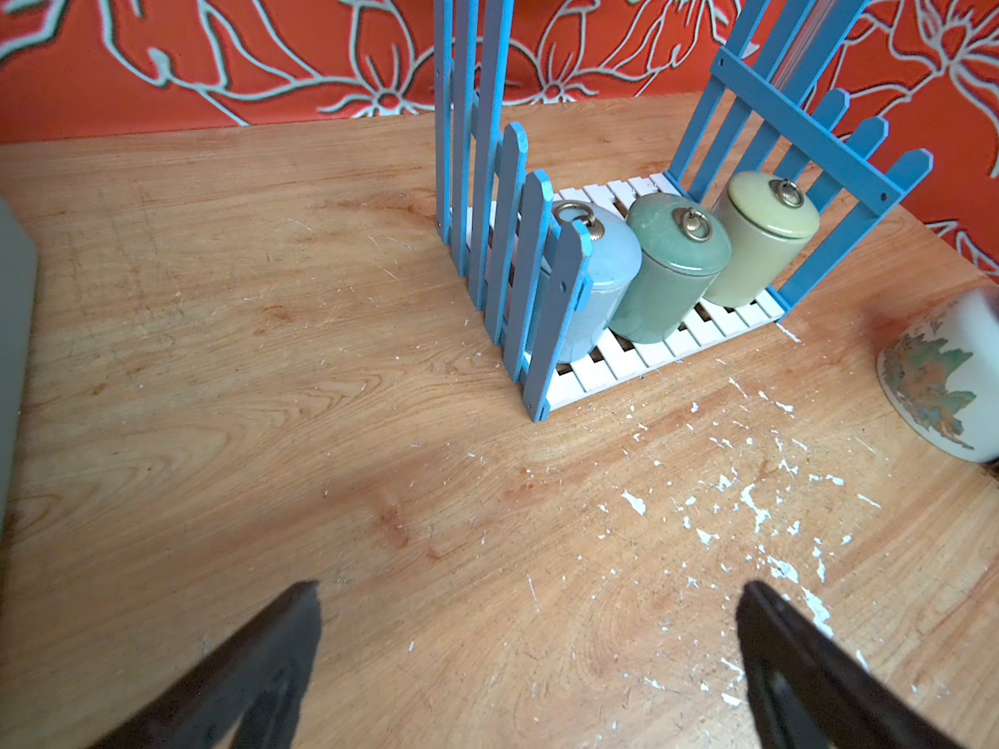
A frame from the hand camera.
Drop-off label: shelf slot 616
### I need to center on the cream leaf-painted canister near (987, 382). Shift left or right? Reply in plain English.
Should be right.

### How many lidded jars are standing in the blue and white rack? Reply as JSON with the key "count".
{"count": 3}

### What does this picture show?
A wooden surface with chipped white marks holds a blue picket-fence rack of pastel lidded jars, with a leaf-decorated white container to the right and a red floral-patterned backdrop behind.

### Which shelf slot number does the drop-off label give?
The label gives shelf slot 616.

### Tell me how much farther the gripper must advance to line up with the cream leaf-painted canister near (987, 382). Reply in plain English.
About 22.9 cm.

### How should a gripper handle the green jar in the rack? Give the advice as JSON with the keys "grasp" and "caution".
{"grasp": "Hold the jar gently around its body and lift it straight up", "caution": "Do not lift by the ring on the lid, as the lid may come off, and avoid knocking the neighbouring jars"}

